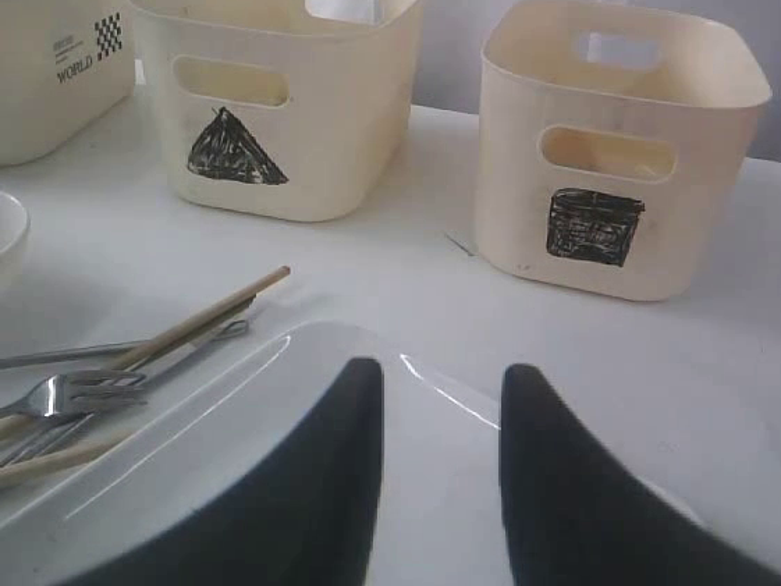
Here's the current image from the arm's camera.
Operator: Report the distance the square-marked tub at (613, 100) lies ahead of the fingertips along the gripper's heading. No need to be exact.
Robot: It's 25 cm.
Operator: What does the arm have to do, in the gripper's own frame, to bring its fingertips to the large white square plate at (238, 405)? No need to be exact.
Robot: Move the gripper 10 cm to the left, 13 cm down and 18 cm forward.
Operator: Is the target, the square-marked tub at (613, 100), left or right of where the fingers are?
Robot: Confirmed: right.
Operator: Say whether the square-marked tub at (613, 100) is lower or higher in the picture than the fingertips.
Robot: The square-marked tub at (613, 100) is higher in the picture.
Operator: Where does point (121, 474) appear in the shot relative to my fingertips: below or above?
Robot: Point (121, 474) appears below the fingertips in the shot.
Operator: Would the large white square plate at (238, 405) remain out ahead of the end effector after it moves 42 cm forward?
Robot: no
